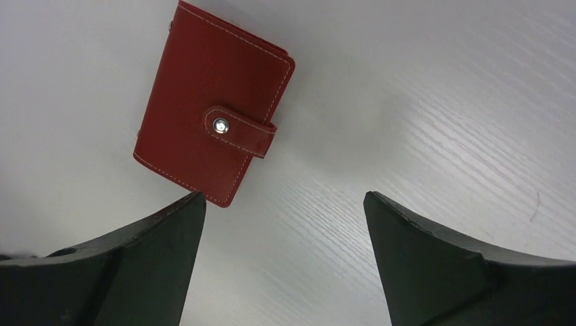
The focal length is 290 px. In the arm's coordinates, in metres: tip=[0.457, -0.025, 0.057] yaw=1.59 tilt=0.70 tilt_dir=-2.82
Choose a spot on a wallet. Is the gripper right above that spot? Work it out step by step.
Wallet: at (225, 70)
Going straight down, the gripper lands at: (302, 172)
Offset right in the picture ≈ -0.042 m
Offset up in the picture ≈ 0.065 m
Picture right, in the arm's axes = (cos(yaw), sin(yaw)) = (cos(1.59), sin(1.59)) = (-0.019, 1.000)
Picture up, in the arm's axes = (-sin(yaw), cos(yaw)) = (-1.000, -0.019)
Move = offset right × picture right + offset up × picture up = -0.042 × (-0.019, 1.000) + 0.065 × (-1.000, -0.019) = (-0.064, -0.043) m
Target = tip + move = (0.457, -0.025) + (-0.064, -0.043) = (0.393, -0.068) m
Length of the move = √((-0.064)² + (-0.043)²) = 0.077 m
Lined up (within 0.02 m)? 0.077 ≥ 0.02, so no
